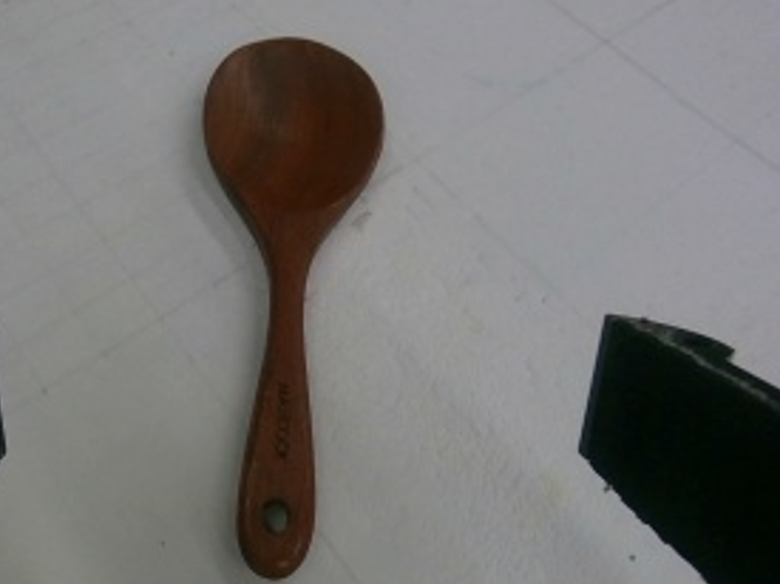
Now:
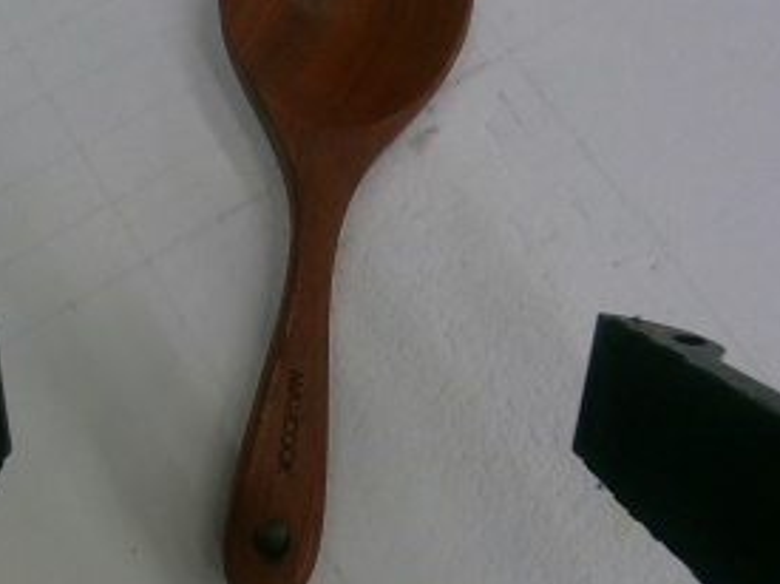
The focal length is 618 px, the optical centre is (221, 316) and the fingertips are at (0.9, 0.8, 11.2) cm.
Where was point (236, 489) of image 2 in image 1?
[243, 478]
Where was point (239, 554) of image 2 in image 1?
[250, 528]
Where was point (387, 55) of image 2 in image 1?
[327, 162]
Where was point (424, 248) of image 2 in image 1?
[371, 295]
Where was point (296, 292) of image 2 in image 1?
[277, 328]
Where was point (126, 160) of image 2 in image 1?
[140, 247]
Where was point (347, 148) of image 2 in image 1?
[306, 225]
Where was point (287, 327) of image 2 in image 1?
[272, 354]
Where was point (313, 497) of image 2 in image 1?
[305, 479]
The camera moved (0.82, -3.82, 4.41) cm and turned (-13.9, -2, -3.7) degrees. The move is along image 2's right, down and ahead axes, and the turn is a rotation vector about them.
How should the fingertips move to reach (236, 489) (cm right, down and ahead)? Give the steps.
Match in image 1: (243, 478)
Lens distortion: small
Corrected for the turn = (243, 478) rotated by (13.9, 2, 3.7) degrees = (258, 326)
Shift in y = 326 − 489 = -163 px
Pixels from centre = 326 − 316 = 10 px
Depth = (focal length × move down − pixels from centre × move ahead) ÷ shift = (618 × (-3.82) − 10 × 4.41) ÷ (-163) = (-2360.76 − 44.1) ÷ (-163) = -2404.86 ÷ (-163) = 14.8 cm
Right of the camera = (x − centre x) × depth ÷ focal length = (236 − 221) × 14.8 ÷ 618 = 0.4 cm
Down from the camera = (y − centre y) × depth ÷ focal length = (489 − 316) × 14.8 ÷ 618 = 4.1 cm
Offset = (right, down, depth) − fingertips = (0.4, 4.1, 14.8) − (0.9, 0.8, 11.2) = (-0.5, 3.3, 3.6) cm
Would the fingertips close on that exact spot? no
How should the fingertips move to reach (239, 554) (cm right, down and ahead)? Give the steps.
Match in image 1: (250, 528)
Lens distortion: small
Corrected for the turn = (250, 528) rotated by (13.9, 2, 3.7) degrees = (261, 373)
Shift in y = 373 − 554 = -181 px
Pixels from centre = 373 − 316 = 57 px
Depth = (focal length × move down − pixels from centre × move ahead) ÷ shift = (618 × (-3.82) − 57 × 4.41) ÷ (-181) = (-2360.76 − 251.37) ÷ (-181) = -2612.13 ÷ (-181) = 14.4 cm
Right of the camera = (x − centre x) × depth ÷ focal length = (239 − 221) × 14.4 ÷ 618 = 0.4 cm
Down from the camera = (y − centre y) × depth ÷ focal length = (554 − 316) × 14.4 ÷ 618 = 5.5 cm
Offset = (right, down, depth) − fingertips = (0.4, 5.5, 14.4) − (0.9, 0.8, 11.2) = (-0.5, 4.7, 3.2) cm
Would the fingertips close on that exact spot? no
